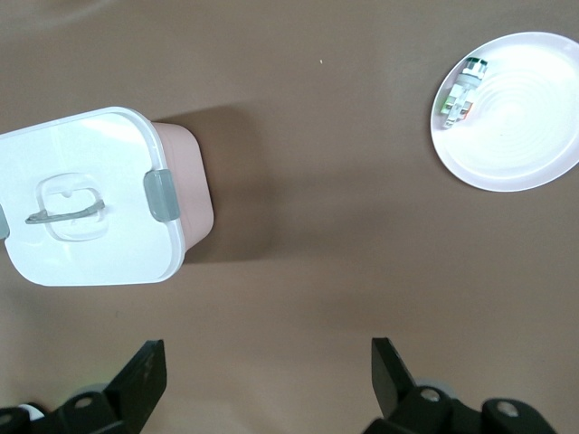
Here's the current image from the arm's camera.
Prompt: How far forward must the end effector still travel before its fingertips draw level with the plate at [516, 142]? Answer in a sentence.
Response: Moving straight along its axis, the tool tip reaches the level of the plate at [516, 142] after 28.6 cm.

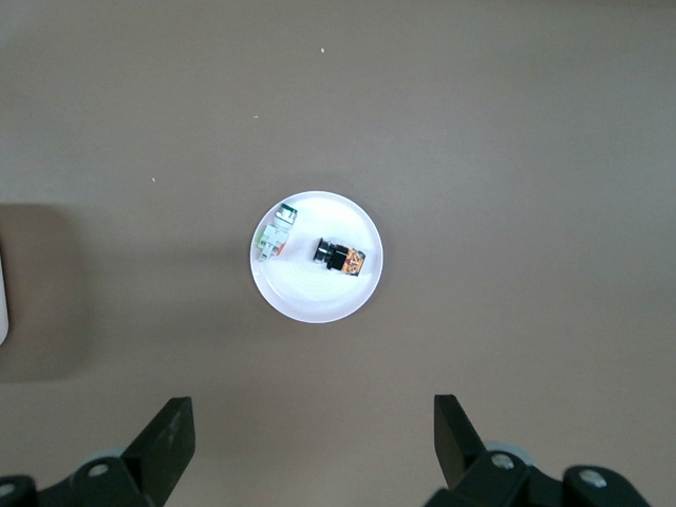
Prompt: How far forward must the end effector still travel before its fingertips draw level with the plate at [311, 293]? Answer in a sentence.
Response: Moving straight along its axis, the tool tip reaches the level of the plate at [311, 293] after 42.5 cm.

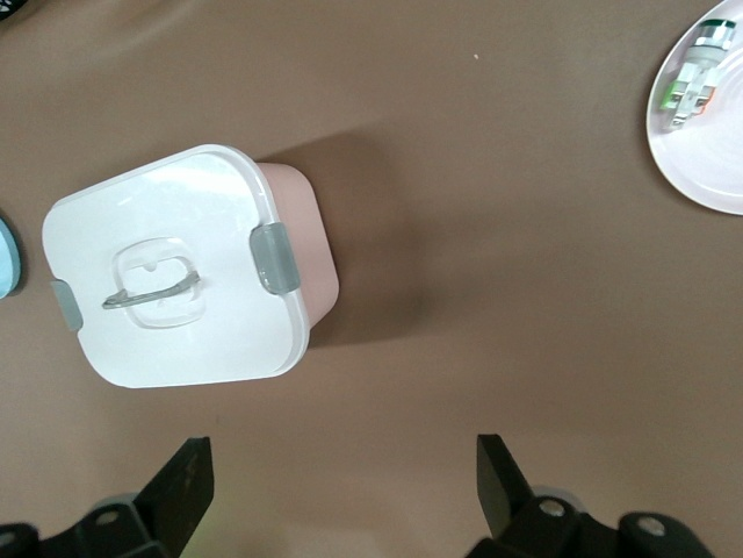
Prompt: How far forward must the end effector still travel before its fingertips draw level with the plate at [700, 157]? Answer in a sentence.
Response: Moving straight along its axis, the tool tip reaches the level of the plate at [700, 157] after 25.1 cm.

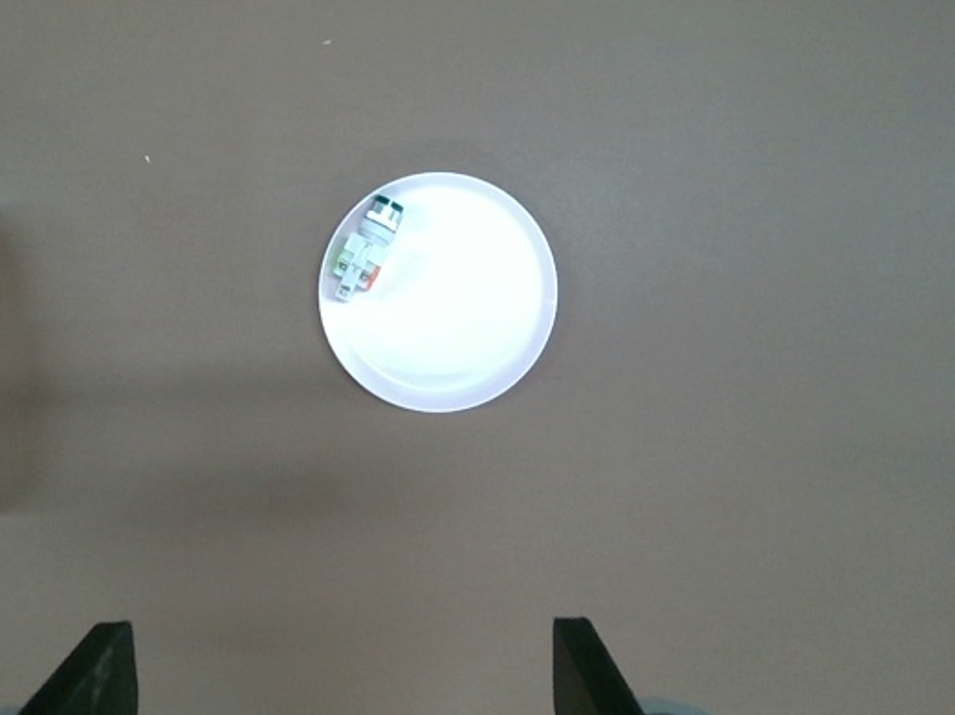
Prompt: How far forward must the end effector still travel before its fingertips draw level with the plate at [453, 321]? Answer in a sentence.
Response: Moving straight along its axis, the tool tip reaches the level of the plate at [453, 321] after 41.1 cm.

